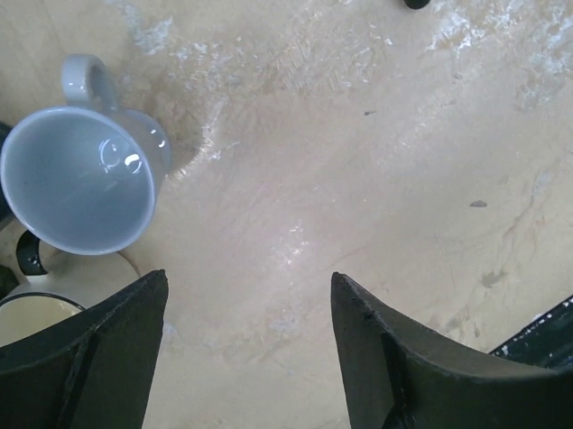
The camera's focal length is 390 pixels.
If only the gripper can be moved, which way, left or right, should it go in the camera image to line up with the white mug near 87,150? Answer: left
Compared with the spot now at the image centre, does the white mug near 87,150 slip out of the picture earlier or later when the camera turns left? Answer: later
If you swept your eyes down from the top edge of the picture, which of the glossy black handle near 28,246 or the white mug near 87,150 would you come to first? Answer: the white mug
